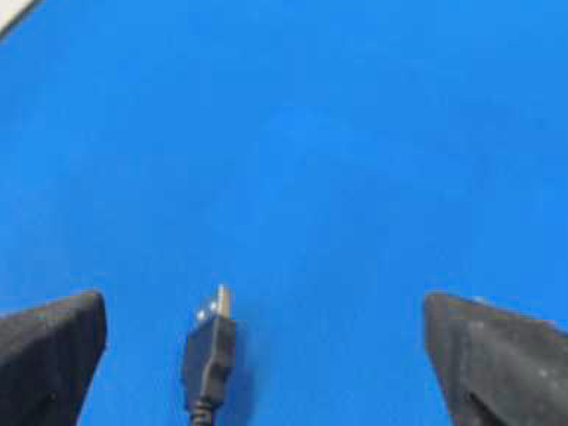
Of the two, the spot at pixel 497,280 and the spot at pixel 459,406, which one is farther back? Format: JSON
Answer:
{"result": "spot at pixel 497,280"}
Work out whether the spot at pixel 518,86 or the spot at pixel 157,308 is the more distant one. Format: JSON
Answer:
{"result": "spot at pixel 518,86"}
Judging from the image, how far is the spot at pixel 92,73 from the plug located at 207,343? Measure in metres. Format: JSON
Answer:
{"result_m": 0.142}
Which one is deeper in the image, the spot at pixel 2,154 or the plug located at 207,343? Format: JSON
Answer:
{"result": "spot at pixel 2,154"}
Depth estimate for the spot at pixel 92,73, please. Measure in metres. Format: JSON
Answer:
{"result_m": 0.366}
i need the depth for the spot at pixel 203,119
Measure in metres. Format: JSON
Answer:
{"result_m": 0.353}
